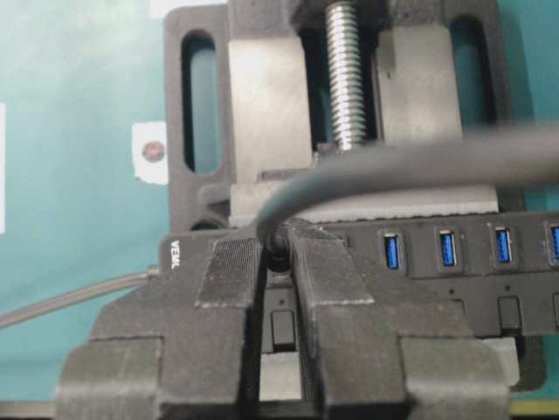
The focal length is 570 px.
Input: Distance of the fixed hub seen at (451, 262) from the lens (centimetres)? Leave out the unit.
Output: 21.0
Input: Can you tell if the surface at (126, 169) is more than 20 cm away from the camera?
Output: yes
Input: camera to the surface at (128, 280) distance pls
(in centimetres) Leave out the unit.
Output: 21.6
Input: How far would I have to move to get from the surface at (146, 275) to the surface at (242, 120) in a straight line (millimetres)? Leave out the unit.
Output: 78
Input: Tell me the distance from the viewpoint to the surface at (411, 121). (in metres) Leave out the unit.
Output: 0.245
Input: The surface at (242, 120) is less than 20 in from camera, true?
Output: yes
